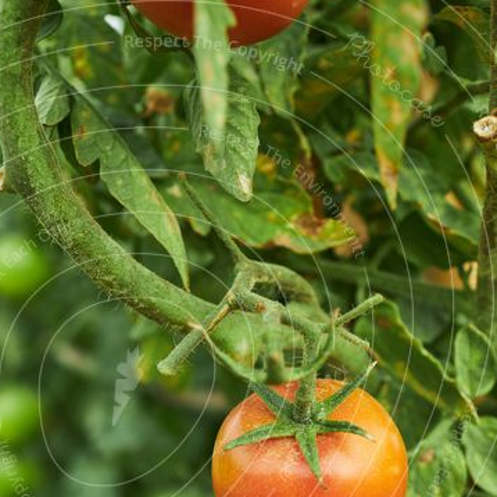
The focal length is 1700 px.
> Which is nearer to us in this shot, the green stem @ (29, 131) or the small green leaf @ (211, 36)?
small green leaf
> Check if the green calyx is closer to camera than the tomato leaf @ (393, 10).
No
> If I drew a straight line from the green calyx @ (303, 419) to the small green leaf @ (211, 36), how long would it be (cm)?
14.8
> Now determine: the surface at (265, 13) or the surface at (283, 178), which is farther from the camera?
surface at (283, 178)
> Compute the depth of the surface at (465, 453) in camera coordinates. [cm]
66.9
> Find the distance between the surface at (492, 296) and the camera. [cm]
64.9
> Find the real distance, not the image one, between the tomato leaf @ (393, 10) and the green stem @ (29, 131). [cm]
12.1
